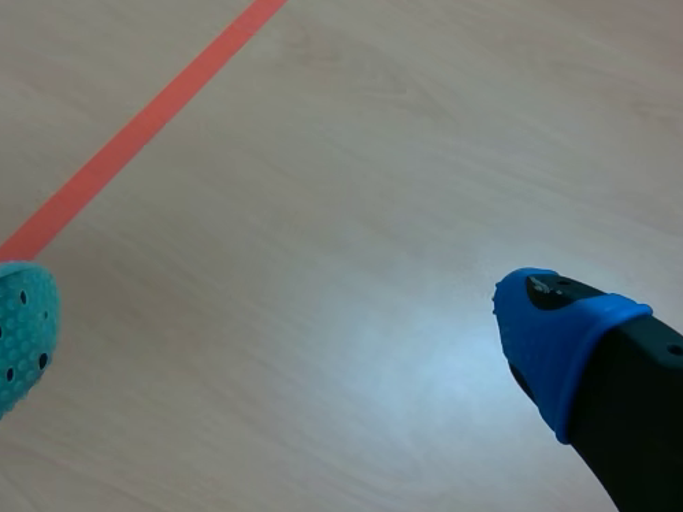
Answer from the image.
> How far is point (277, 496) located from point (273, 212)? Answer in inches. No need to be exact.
7 inches
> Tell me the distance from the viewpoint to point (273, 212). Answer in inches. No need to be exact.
13 inches
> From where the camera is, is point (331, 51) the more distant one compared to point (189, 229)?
Yep
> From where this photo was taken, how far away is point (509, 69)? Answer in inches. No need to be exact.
17 inches
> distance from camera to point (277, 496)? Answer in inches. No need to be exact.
10 inches
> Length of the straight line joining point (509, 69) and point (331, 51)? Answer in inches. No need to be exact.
6 inches
